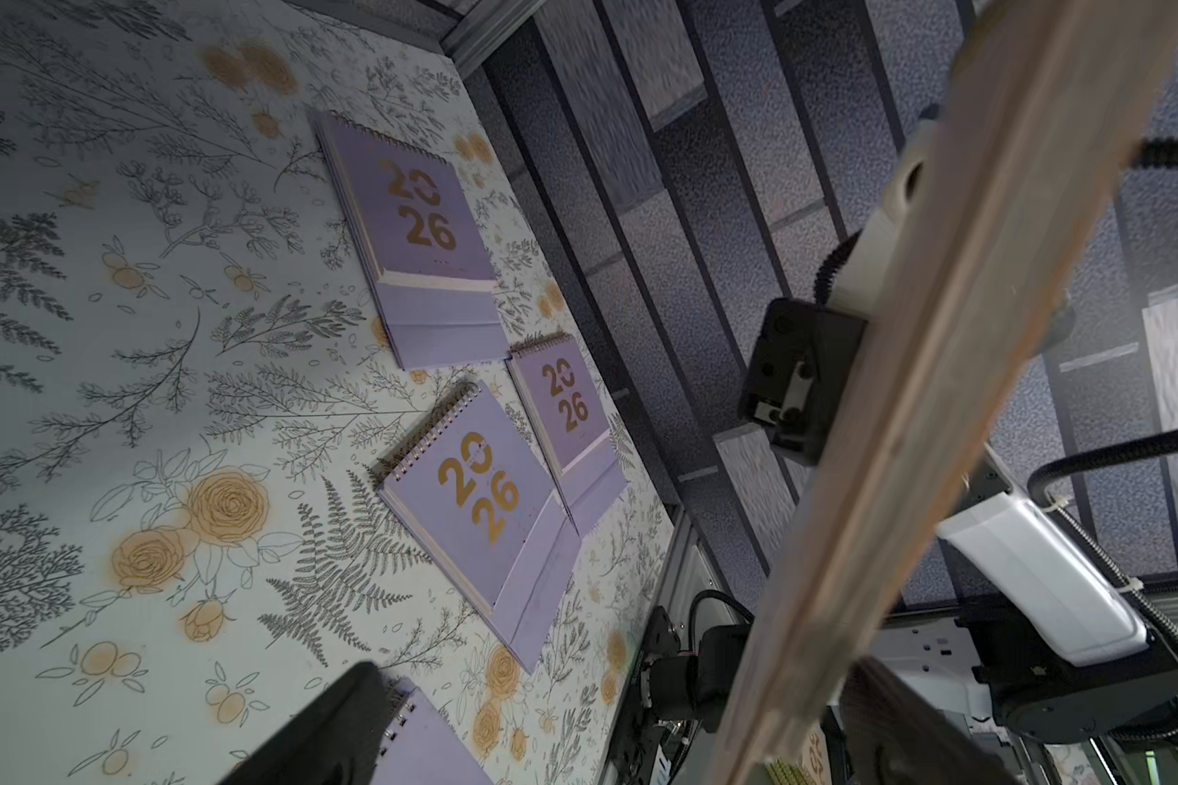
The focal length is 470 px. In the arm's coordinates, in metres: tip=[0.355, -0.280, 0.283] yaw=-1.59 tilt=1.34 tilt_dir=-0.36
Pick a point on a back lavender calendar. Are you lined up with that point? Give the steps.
Back lavender calendar: pixel (473, 494)
Spot straight below the gripper: (129, 763)
Gap right in the image ≈ 0.140 m
Gap up in the image ≈ 0.191 m
Image right, in the arm's axes = (cos(yaw), sin(yaw)) = (cos(-1.59), sin(-1.59)) = (-0.019, -1.000)
Image up, in the arm's axes = (-sin(yaw), cos(yaw)) = (1.000, -0.019)
Move = gap right * image right + gap up * image up = 0.140 * (-0.019, -1.000) + 0.191 * (1.000, -0.019) = (0.188, -0.144) m
Goal = tip + move = (0.355, -0.280) + (0.188, -0.144) = (0.543, -0.424) m
Length of the move = sqrt(0.188^2 + (-0.144)^2) = 0.237 m
Lined up (within 0.02 m)? 0.237 >= 0.02, so no
